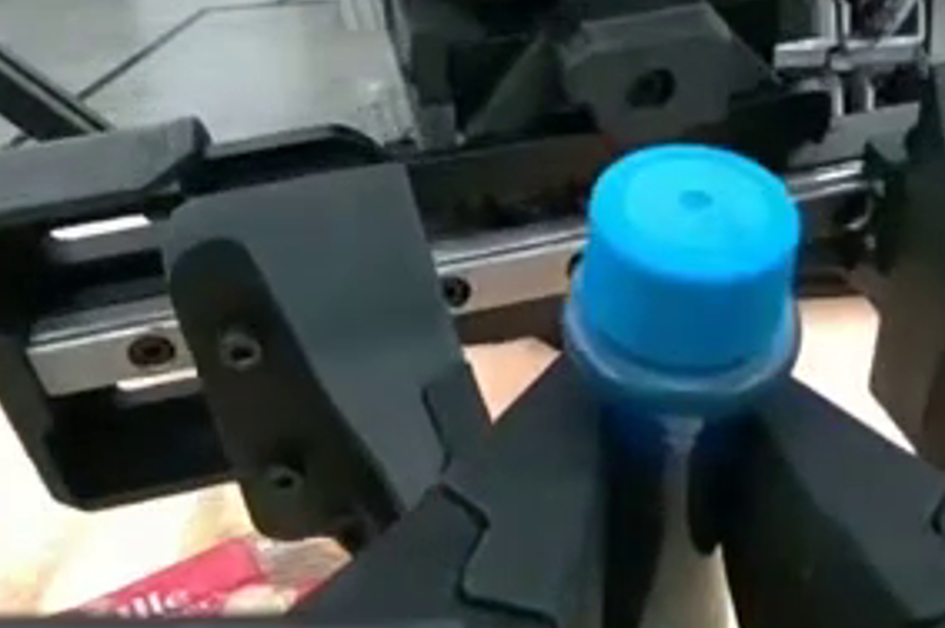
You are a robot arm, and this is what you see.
Quick one: depth of the small blue-labelled bottle near (682, 302) in cm? Round it. Around 8 centimeters.
i need the depth for the blue cap near (696, 232)
I need it in cm. Round it. Around 8 centimeters.
